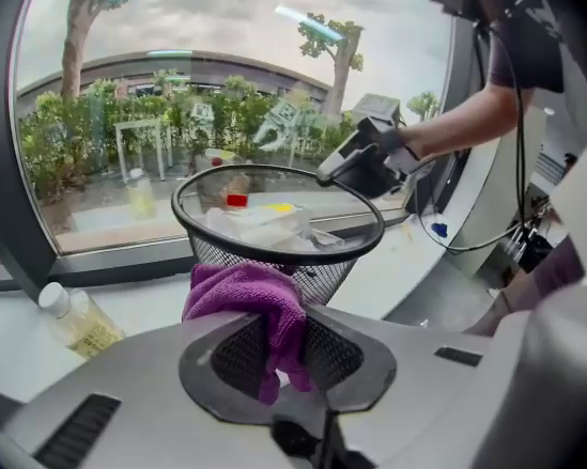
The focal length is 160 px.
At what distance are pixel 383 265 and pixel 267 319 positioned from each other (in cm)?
58.1

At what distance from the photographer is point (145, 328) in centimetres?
23.8

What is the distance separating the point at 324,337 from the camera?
0.081m

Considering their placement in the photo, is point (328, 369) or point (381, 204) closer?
point (328, 369)

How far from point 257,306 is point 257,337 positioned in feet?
0.064

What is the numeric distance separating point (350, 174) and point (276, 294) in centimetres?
23.1

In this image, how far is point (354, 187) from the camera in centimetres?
26.6

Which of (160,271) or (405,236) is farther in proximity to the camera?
(405,236)

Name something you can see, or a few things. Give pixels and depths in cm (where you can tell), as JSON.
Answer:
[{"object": "trash bin", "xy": [348, 266]}, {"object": "purple cloth", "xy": [246, 293], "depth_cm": 9.2}]

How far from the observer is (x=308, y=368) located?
96 millimetres

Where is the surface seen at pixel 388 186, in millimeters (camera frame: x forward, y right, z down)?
(247, 162, -80)

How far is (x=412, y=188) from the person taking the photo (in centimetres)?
85.0

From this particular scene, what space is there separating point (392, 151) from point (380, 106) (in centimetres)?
8.2

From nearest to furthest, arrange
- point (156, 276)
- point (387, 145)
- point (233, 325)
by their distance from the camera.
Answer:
point (233, 325), point (387, 145), point (156, 276)

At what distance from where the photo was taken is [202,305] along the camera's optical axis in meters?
0.091

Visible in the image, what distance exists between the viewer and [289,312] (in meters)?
0.093

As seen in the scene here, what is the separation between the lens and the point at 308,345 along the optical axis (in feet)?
0.313

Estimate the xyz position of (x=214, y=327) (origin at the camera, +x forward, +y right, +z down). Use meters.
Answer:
(0.071, -0.040, 0.048)
